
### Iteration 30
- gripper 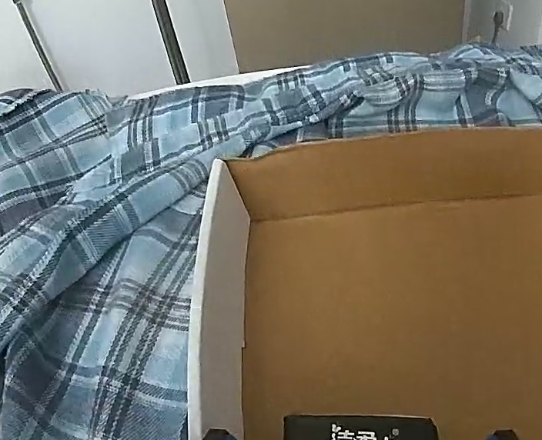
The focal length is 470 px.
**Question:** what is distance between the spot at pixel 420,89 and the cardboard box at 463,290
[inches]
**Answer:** 5.0 inches.

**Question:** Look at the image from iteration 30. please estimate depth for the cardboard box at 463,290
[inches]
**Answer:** 7.1 inches.

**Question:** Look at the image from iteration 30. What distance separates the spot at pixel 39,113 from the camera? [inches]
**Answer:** 12.2 inches.


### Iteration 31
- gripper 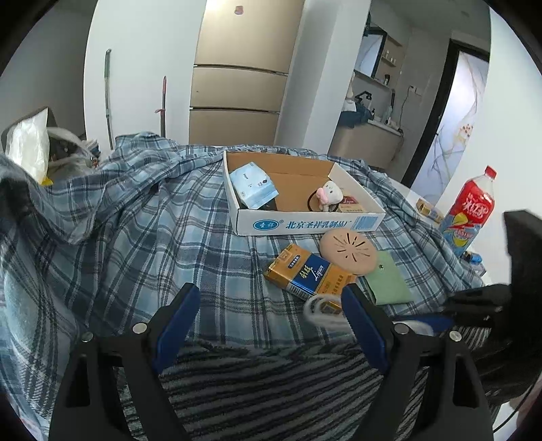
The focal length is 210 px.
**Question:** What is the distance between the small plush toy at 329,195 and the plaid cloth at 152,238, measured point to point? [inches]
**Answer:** 10.0 inches.

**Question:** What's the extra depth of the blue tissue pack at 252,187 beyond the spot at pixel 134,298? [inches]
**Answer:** 3.4 inches.


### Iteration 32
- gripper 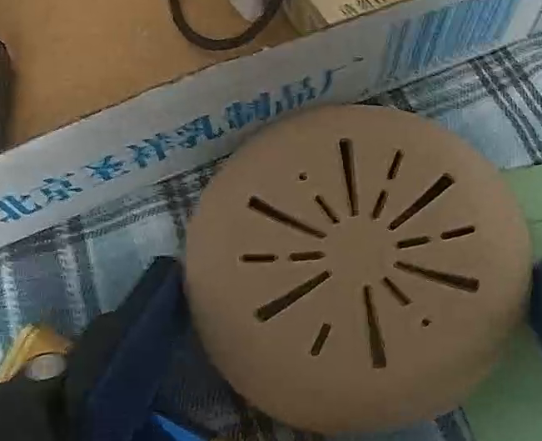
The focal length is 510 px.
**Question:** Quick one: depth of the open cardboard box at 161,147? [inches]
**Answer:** 4.8 inches.

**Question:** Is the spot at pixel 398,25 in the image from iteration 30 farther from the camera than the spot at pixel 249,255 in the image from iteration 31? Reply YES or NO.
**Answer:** YES.

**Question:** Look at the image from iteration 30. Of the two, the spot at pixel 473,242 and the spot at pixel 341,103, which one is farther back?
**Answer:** The spot at pixel 341,103.

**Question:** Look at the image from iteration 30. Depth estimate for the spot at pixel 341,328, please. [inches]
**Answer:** 7.0 inches.

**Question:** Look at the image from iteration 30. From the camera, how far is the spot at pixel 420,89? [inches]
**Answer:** 9.9 inches.

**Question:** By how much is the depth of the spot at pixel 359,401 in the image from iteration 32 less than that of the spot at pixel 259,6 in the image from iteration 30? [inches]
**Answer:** 33.7 inches.

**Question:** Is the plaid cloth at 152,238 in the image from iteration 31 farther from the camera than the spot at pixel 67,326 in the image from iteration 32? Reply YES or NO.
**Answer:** YES.

